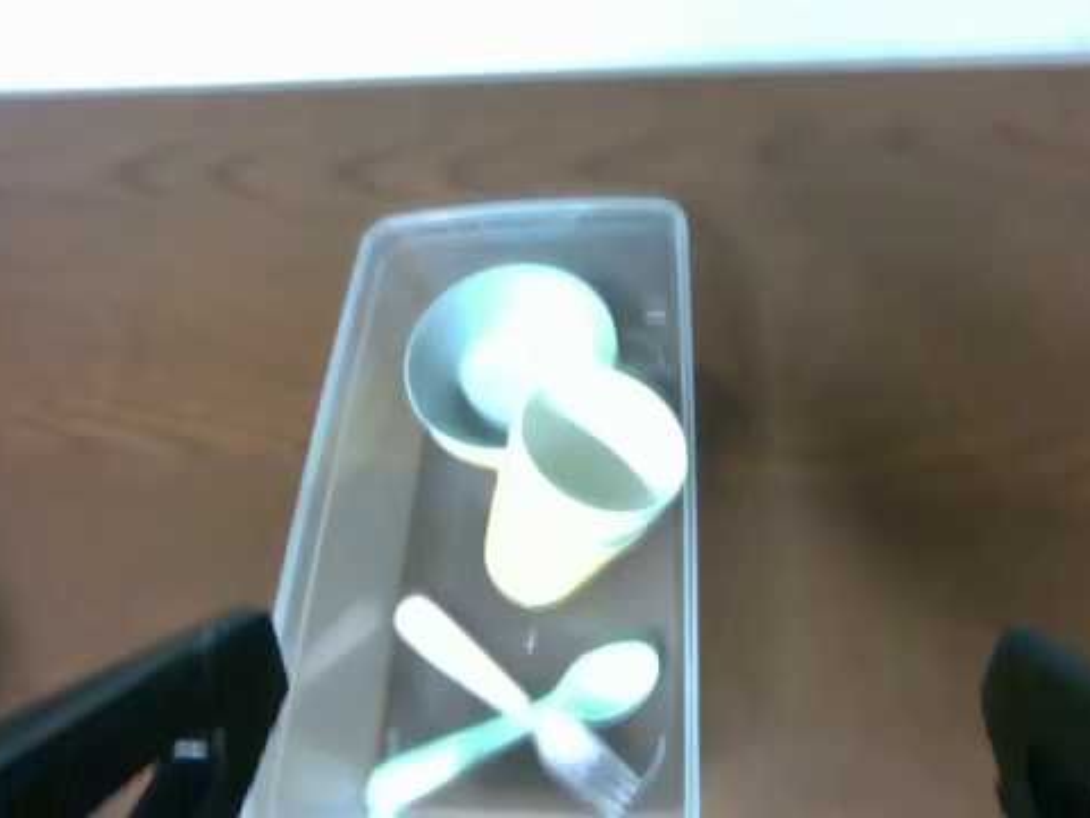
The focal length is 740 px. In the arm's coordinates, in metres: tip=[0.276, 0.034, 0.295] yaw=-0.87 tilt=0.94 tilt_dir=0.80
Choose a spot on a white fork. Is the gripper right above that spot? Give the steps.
White fork: at (587, 769)
Where the gripper would land: (711, 779)
Gap right in the picture ≈ -0.062 m
Gap up in the picture ≈ 0.005 m
Picture right, in the arm's axes = (cos(yaw), sin(yaw)) = (cos(-0.87), sin(-0.87)) = (0.645, -0.764)
Picture up, in the arm's axes = (-sin(yaw), cos(yaw)) = (0.764, 0.645)
Move = gap right · picture right + gap up · picture up = -0.062 · (0.645, -0.764) + 0.005 · (0.764, 0.645) = (-0.036, 0.051) m
Target = tip + move = (0.276, 0.034) + (-0.036, 0.051) = (0.240, 0.085) m
Distance to move = √((-0.036)² + 0.051²) = 0.062 m
Lined up (within 0.02 m)? 0.062 ≥ 0.02, so no
